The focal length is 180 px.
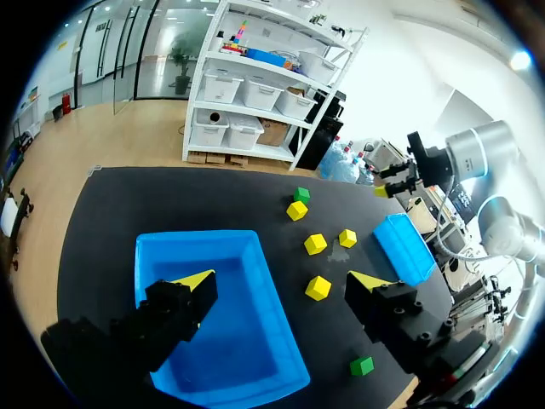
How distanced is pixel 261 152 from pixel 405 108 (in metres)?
2.750

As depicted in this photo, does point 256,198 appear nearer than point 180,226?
No

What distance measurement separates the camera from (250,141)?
1478 millimetres

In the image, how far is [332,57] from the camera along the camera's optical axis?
51.86 inches

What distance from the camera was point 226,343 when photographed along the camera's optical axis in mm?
190

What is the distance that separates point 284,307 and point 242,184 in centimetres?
28.2

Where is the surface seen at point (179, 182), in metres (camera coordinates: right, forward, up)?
(-0.219, 0.340, 0.055)

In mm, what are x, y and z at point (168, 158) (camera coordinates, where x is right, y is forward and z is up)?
(-988, 1311, 432)

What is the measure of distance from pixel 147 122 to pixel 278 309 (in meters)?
2.354

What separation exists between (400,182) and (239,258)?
34.4 centimetres

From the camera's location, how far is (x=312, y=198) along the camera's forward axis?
48.6 cm

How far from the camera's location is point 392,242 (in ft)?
1.431

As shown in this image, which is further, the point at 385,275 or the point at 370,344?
the point at 385,275

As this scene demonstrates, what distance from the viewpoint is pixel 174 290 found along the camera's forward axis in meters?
0.068

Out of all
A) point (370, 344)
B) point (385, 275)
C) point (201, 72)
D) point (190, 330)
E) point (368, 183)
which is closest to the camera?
point (190, 330)

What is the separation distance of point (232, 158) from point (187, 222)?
1.391 meters

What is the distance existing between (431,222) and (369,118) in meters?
1.797

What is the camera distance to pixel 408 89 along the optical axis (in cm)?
195.7

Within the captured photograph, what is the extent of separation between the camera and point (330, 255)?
376 millimetres

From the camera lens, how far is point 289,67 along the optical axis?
1114 millimetres

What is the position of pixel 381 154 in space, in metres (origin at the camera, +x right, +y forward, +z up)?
(1.817, 2.785, 0.968)

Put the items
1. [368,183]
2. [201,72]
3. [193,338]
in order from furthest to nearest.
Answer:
1. [368,183]
2. [201,72]
3. [193,338]

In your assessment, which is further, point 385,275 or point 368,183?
point 368,183
